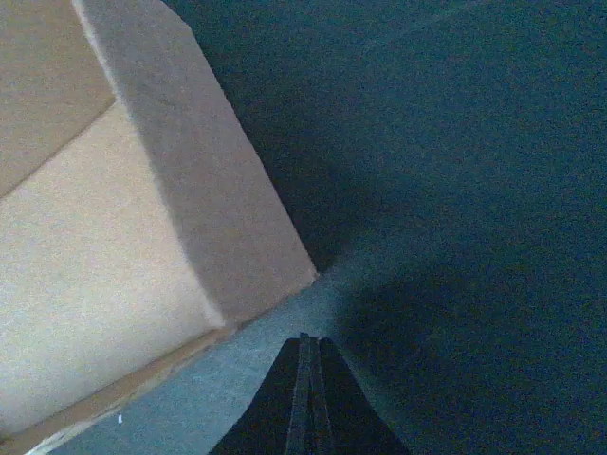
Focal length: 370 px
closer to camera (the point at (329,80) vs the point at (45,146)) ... the point at (329,80)
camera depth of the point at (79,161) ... 0.138 metres
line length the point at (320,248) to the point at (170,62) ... 0.063 metres
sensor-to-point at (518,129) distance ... 0.095 metres
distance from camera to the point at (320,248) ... 0.111 metres
